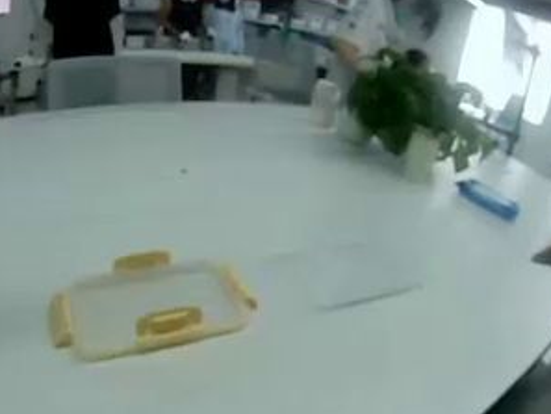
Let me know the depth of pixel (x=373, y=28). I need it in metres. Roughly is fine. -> Pixel (x=373, y=28) lies at roughly 1.62 m from the camera.
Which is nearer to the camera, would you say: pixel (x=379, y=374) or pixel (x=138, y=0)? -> Of pixel (x=379, y=374) and pixel (x=138, y=0), nearest the camera position is pixel (x=379, y=374).
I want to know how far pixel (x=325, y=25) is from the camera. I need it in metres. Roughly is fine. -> From the viewpoint of this photo, pixel (x=325, y=25) is 4.88 m away.
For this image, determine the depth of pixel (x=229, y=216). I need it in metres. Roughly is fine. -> The estimated depth of pixel (x=229, y=216) from the camera is 0.58 m.
